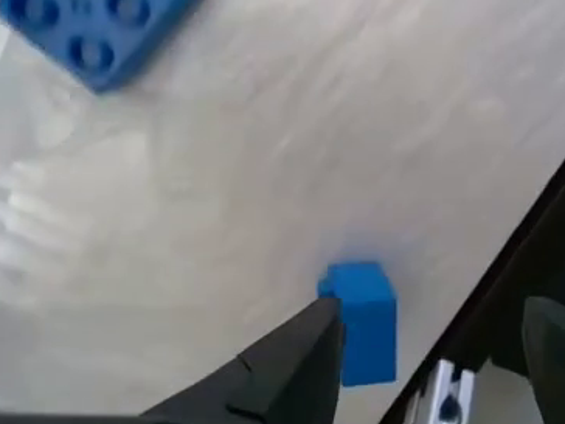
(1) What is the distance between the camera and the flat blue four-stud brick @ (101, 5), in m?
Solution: Looks like 0.137 m.
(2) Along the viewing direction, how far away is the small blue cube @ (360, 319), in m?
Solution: The small blue cube @ (360, 319) sits about 0.155 m away.
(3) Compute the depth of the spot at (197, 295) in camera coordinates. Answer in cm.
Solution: It's roughly 18.7 cm from the lens.
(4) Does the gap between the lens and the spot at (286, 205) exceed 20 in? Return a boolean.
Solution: false
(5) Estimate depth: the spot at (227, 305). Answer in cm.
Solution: Approximately 18.9 cm.
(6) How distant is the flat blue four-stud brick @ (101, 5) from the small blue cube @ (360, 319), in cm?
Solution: Just about 11.1 cm.
